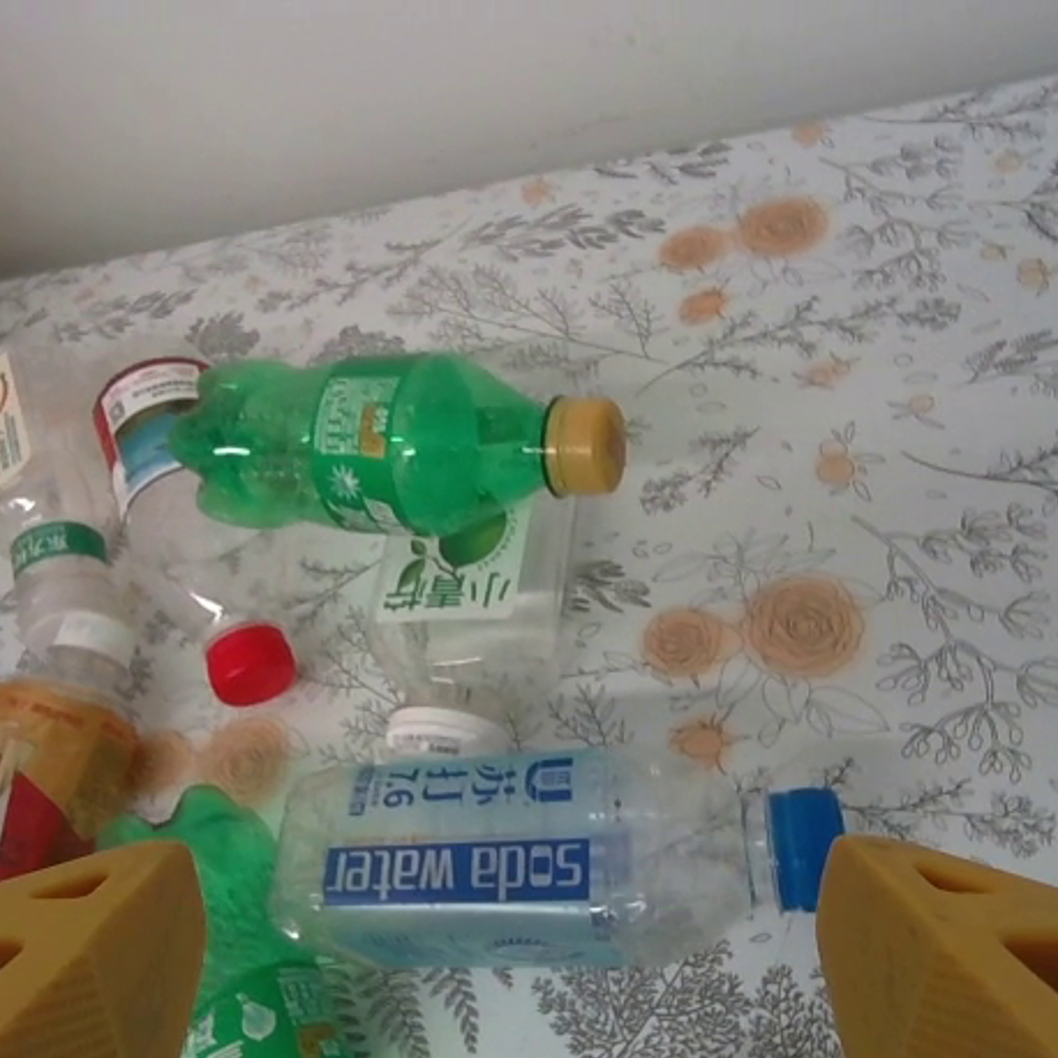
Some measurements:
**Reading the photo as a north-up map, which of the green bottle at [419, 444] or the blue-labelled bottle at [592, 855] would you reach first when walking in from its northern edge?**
the green bottle

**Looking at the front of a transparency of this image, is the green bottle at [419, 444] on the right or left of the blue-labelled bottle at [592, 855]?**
left

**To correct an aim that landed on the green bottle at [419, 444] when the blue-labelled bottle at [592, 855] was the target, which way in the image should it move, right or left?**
right

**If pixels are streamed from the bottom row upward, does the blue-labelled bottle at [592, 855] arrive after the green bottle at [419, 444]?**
no

